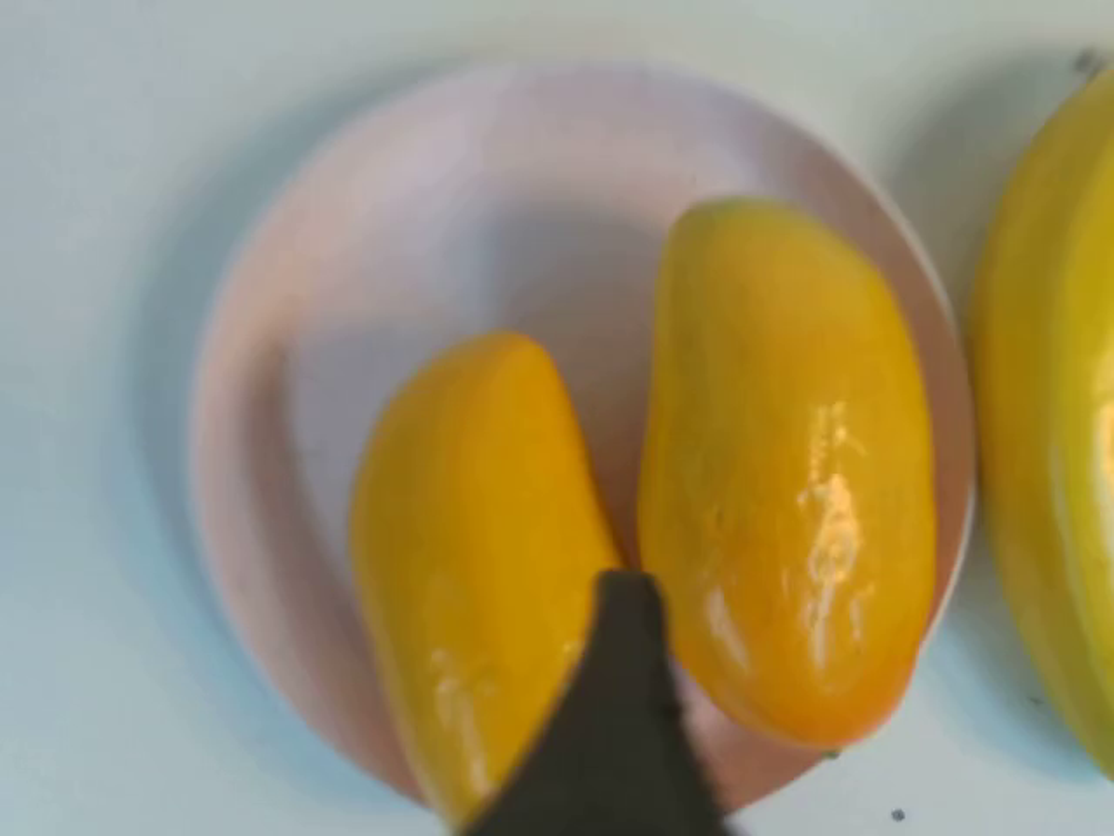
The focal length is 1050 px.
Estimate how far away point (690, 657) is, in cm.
22.1
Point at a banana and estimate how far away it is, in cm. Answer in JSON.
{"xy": [1041, 305], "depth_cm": 23.2}
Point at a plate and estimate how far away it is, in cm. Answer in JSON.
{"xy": [505, 195], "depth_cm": 26.1}
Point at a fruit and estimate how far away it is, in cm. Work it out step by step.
Position in the image: (787, 514)
Edges: (786, 208), (786, 739)
Size in pixels = 739 − 208 = 531 px
Actual size ≈ 11.3 cm
Depth = focal length × actual size / size in pixels = 1050 × 11.3 / 531 = 22.3 cm
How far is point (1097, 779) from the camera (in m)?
0.279
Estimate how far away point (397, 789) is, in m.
0.265
